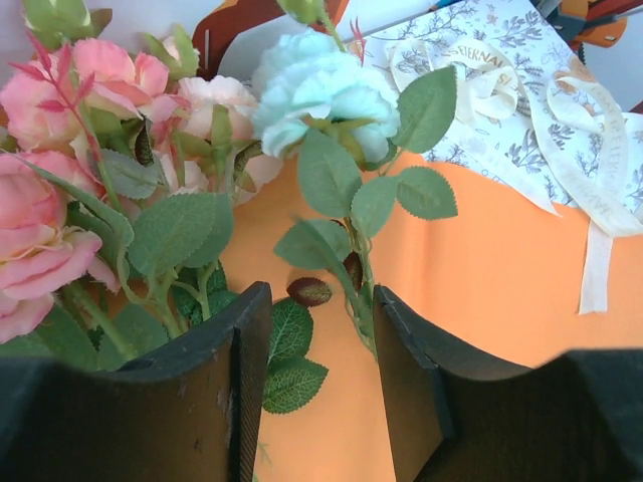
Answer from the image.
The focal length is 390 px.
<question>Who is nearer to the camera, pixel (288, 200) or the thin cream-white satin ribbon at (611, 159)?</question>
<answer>Pixel (288, 200)</answer>
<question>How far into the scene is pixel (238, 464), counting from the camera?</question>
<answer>Roughly 97mm</answer>
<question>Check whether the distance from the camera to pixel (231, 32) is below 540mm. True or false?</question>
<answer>True</answer>
